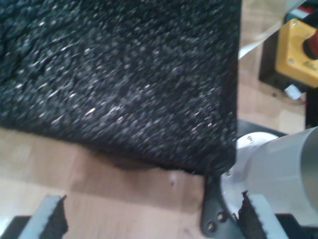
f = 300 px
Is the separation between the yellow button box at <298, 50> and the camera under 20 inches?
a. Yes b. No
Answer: a
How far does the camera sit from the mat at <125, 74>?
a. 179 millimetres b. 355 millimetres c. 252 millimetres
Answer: c
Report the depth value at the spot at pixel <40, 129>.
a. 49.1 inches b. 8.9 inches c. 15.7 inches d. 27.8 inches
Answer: b
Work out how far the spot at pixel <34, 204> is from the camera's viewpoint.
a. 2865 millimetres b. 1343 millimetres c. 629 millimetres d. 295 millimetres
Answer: d
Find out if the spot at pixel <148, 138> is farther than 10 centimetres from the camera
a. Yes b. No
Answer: a
